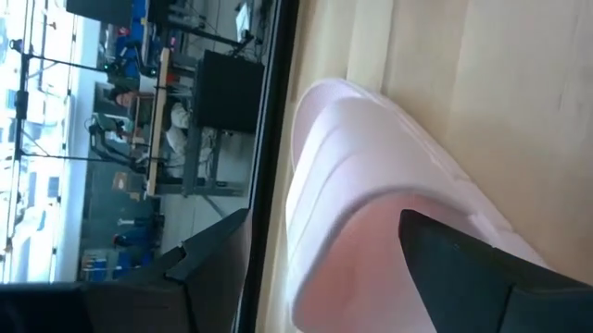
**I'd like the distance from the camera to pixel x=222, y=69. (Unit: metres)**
2.368 metres.

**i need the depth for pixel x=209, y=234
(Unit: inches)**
3.2 inches.

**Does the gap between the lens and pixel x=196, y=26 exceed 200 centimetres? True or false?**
True.

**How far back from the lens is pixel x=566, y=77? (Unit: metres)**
0.106 metres.

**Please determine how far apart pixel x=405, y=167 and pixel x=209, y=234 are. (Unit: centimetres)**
6.8 centimetres.

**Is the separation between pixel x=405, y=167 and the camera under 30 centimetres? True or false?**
True.

